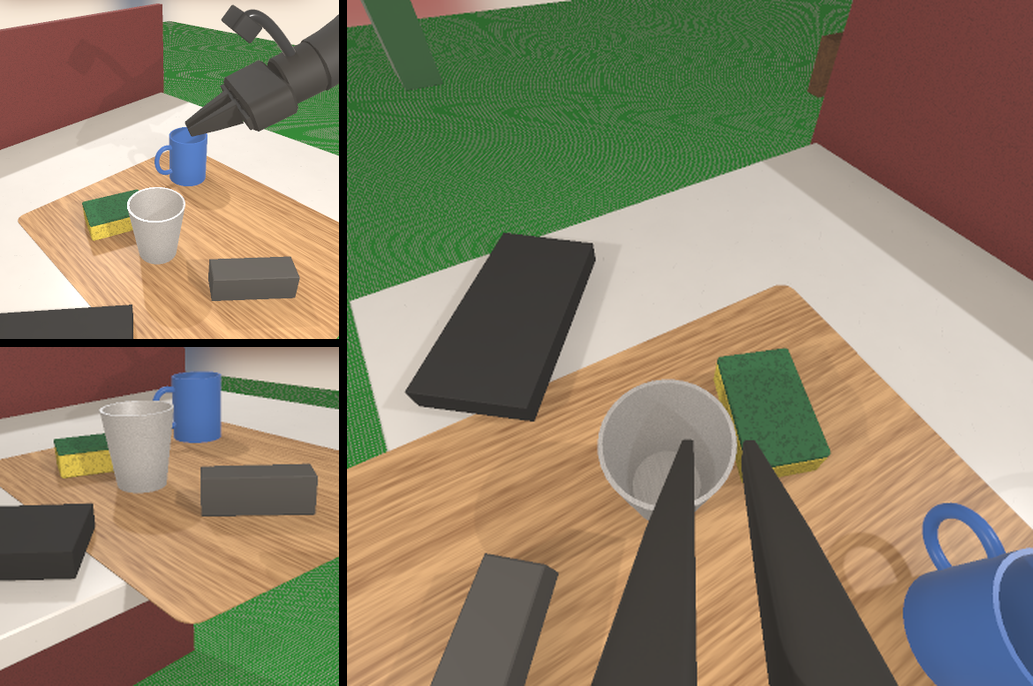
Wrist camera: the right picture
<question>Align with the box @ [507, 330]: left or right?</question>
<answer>left</answer>
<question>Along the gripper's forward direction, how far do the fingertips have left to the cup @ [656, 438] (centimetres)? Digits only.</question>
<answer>14.9</answer>
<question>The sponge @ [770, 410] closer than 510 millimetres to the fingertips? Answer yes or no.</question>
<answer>Yes.</answer>
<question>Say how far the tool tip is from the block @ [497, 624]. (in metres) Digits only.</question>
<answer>0.206</answer>
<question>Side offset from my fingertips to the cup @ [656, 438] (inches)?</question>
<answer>1.5 left</answer>
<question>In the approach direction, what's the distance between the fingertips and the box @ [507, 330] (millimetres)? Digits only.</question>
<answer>241</answer>
